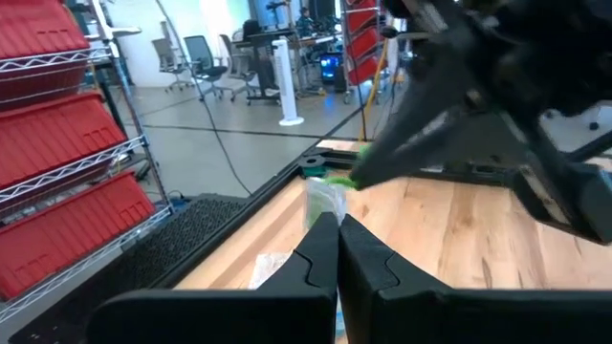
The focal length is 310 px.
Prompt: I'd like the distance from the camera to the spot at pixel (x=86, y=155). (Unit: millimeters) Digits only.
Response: 1116

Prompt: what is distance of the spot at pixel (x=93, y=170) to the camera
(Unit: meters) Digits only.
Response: 1.217

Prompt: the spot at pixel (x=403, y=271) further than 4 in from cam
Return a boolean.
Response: False

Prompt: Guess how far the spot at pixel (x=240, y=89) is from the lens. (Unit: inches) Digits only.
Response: 181.7

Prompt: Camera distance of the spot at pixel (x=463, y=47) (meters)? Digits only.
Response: 0.140

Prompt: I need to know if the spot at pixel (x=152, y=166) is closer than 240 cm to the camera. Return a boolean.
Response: True

